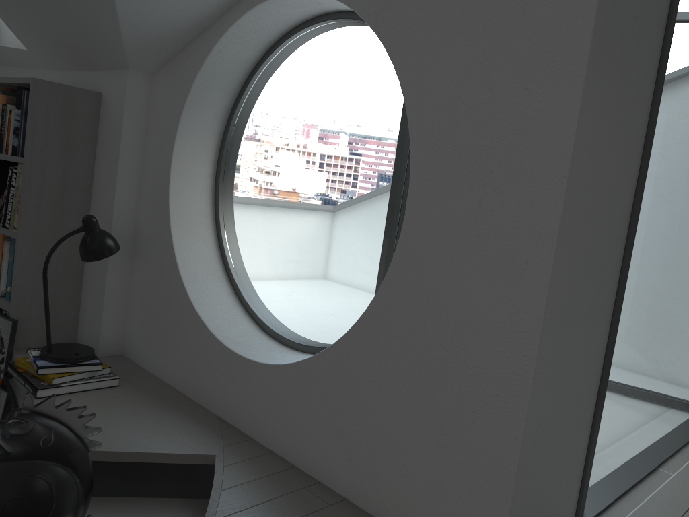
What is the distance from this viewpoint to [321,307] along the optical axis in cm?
2107

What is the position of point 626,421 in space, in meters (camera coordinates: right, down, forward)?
(1.54, 0.99, 3.27)

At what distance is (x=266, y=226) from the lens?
2148 centimetres

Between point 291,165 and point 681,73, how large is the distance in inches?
706

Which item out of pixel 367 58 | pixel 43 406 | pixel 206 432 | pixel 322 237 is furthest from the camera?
pixel 367 58

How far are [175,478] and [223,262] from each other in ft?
3.67

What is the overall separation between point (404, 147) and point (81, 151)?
1681 centimetres

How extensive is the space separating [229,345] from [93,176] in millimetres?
1323

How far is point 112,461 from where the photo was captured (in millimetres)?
2145

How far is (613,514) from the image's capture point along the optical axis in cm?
220

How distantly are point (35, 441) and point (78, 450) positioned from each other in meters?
0.12

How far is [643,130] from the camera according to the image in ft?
6.19

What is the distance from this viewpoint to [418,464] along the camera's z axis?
184 centimetres

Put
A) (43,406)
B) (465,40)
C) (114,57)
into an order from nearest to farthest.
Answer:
(43,406) < (465,40) < (114,57)

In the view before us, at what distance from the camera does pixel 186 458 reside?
2199mm

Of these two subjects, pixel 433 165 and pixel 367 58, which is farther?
pixel 367 58

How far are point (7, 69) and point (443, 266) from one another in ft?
10.3

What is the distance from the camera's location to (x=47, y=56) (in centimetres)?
332

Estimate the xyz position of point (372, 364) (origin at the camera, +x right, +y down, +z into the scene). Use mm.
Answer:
(93, 411, 1981)

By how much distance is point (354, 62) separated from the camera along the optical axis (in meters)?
31.1

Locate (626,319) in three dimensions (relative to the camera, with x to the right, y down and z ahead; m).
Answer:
(11.12, 3.11, 23.56)

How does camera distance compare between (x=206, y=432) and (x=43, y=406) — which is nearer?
(x=43, y=406)

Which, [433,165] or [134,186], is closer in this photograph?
[433,165]
